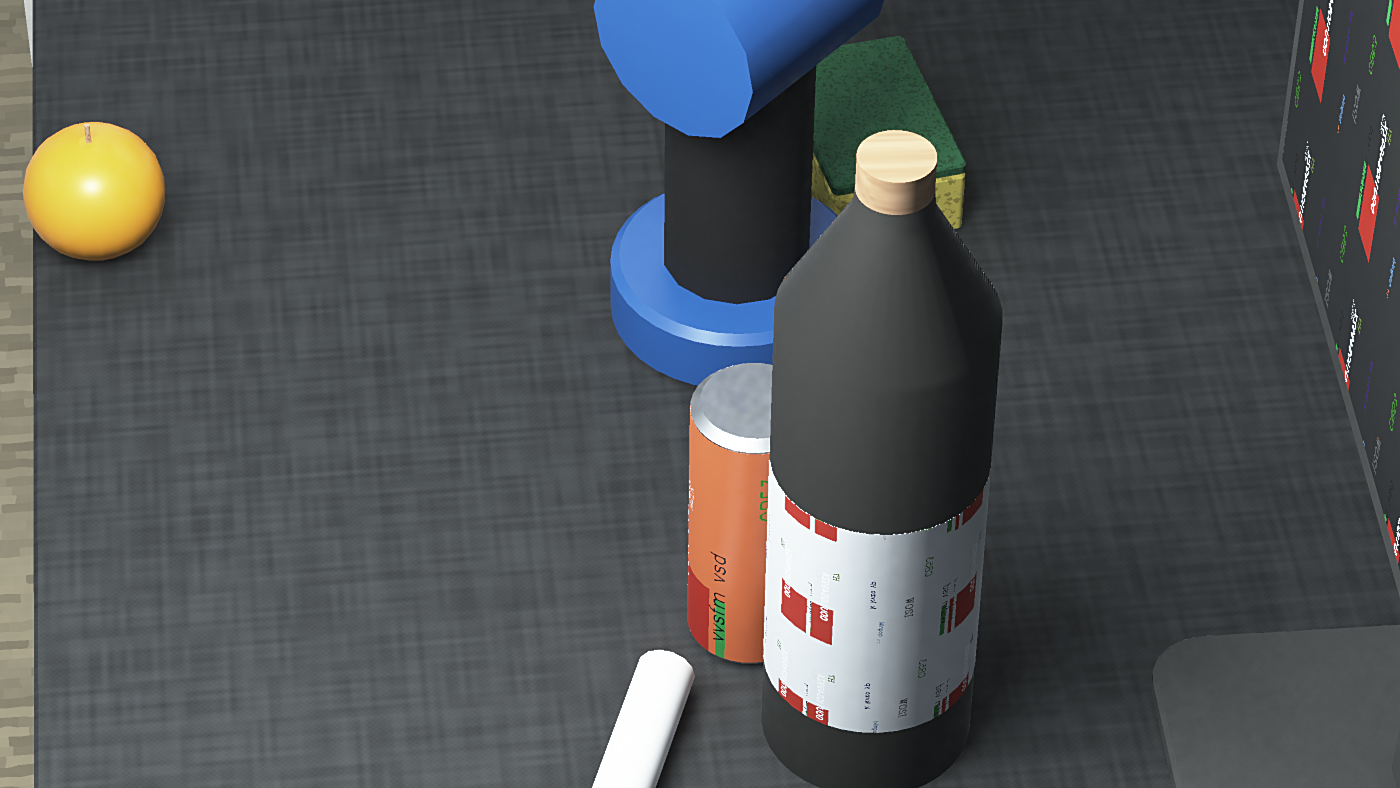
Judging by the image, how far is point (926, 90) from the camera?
2.034 m

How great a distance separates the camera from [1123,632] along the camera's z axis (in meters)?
1.835

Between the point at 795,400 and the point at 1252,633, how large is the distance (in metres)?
0.292

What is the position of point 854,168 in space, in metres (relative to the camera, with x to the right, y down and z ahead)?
(0.072, -0.105, 1.992)

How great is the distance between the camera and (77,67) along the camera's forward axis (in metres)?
2.104

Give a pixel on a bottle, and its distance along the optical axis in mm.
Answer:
(878, 484), 1640 mm

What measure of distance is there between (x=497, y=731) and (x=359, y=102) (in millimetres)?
419

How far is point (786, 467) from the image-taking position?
1664 millimetres

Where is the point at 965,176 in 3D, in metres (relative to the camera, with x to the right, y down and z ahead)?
(0.128, -0.105, 2.051)

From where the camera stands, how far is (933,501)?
1652 millimetres

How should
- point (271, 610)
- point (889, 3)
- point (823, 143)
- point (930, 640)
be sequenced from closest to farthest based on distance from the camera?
point (930, 640)
point (271, 610)
point (823, 143)
point (889, 3)

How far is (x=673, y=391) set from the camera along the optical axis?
1.941 meters

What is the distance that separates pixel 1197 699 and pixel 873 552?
20.2 cm

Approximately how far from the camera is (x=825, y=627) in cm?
170.2

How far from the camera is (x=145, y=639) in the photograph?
1.826 metres

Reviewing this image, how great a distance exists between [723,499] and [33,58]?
538 millimetres

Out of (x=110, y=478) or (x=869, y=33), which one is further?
(x=869, y=33)

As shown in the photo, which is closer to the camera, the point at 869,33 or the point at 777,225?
the point at 777,225
